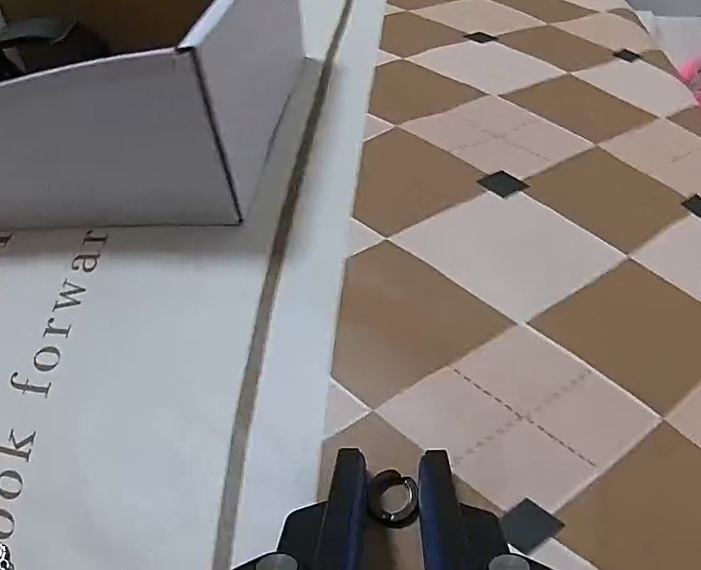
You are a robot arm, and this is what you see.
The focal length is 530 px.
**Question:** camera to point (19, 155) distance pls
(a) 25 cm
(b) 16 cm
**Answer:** (b)

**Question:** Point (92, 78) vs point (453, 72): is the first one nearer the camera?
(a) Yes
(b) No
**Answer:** (a)

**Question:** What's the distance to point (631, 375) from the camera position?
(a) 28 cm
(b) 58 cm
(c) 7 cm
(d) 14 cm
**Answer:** (d)

